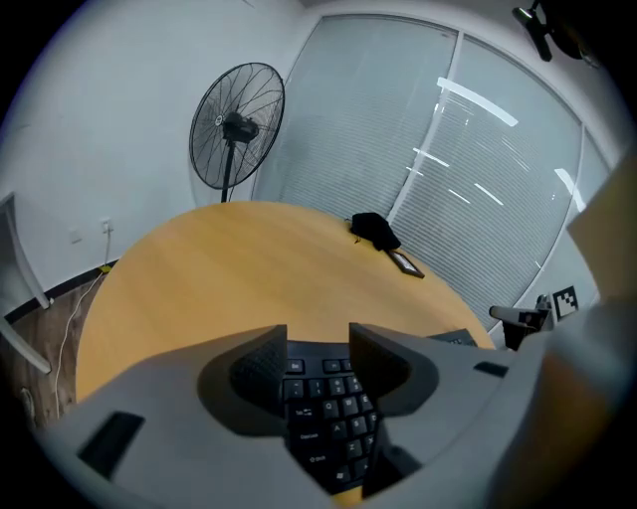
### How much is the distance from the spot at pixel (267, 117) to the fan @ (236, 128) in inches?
9 inches

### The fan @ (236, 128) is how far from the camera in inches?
24 inches

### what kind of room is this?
An office or meeting room

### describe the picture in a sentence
A gripper's wide-angle view of a round-edged wooden table with a black keyboard and a few dark items on it, with a black fan and glass panels with blinds behind.

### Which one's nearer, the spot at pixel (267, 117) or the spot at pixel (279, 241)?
the spot at pixel (279, 241)

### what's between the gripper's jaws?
A black keyboard is between the gripper's jaws.

